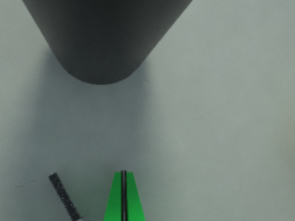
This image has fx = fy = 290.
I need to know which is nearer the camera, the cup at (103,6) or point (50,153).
Should be the cup at (103,6).
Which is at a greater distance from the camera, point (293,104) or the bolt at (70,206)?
That's point (293,104).
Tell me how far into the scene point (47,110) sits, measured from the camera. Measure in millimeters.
Point (47,110) sits about 169mm away.
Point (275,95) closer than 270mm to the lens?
yes
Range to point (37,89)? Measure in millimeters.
Roughly 171mm from the viewpoint.
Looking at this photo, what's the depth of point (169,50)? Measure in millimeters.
It's about 194mm away.
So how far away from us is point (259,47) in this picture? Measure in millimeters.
Somewhere near 208mm.
